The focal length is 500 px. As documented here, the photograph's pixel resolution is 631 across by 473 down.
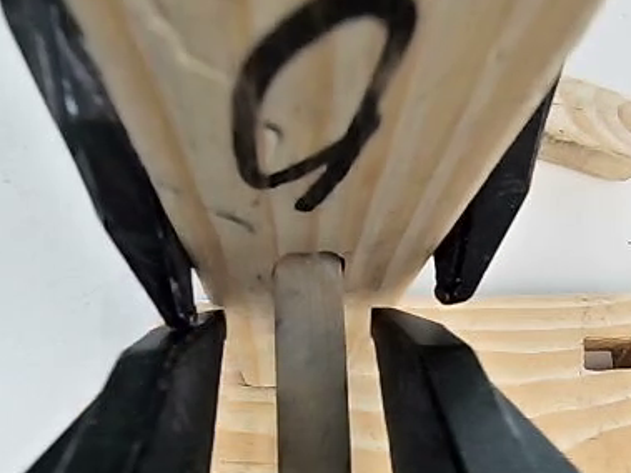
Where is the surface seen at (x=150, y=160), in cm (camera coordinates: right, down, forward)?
(-2.0, -0.9, 6.4)

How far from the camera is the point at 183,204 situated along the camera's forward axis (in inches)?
2.77

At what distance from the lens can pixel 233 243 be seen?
82 millimetres

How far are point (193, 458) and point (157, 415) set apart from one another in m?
0.017

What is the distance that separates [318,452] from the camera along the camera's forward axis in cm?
7.9

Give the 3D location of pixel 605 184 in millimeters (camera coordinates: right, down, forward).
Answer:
(133, -23, 247)

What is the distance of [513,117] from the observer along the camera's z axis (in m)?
0.065

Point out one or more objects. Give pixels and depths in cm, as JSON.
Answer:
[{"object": "seat board", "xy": [613, 443], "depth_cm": 17.2}, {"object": "crossbar", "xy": [312, 393], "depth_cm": 8.2}]

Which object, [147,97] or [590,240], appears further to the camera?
[590,240]

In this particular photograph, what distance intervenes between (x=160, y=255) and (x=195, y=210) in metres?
0.012

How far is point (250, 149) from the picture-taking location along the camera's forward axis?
0.206 feet

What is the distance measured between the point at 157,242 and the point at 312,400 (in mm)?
36

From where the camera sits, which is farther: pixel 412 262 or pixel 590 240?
pixel 590 240

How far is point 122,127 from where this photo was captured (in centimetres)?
6.7

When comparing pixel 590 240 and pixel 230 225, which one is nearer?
pixel 230 225

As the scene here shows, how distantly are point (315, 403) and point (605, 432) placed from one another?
5.57 inches

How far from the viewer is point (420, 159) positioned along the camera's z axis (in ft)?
0.223

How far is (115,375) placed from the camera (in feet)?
0.232
